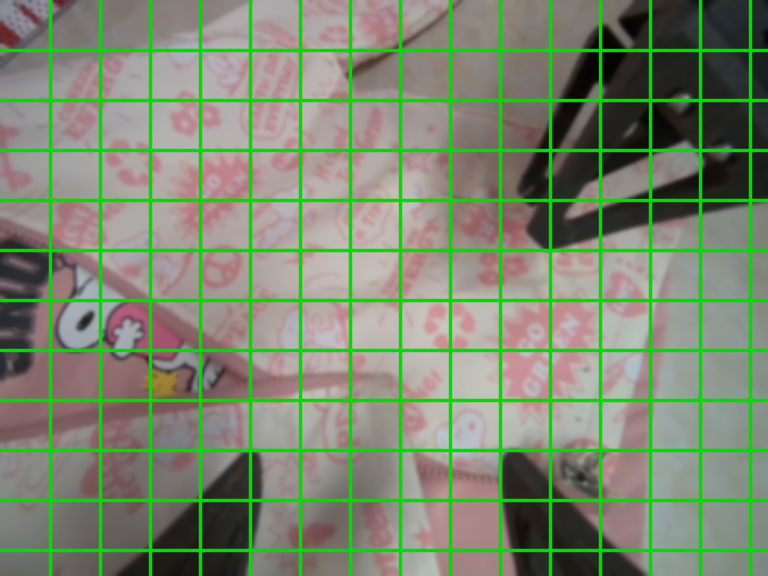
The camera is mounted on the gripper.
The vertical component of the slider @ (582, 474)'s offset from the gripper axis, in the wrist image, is six centimetres down.
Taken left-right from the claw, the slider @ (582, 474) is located ten centimetres to the right.
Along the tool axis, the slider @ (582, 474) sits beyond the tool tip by four centimetres.
